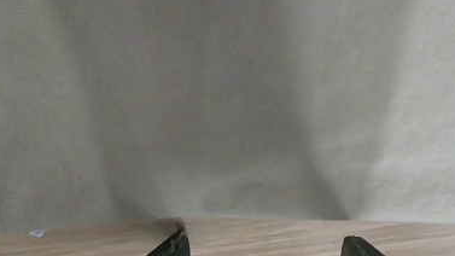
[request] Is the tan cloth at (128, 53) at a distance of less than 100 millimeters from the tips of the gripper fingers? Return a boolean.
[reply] True
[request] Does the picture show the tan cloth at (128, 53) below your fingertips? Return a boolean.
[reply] False
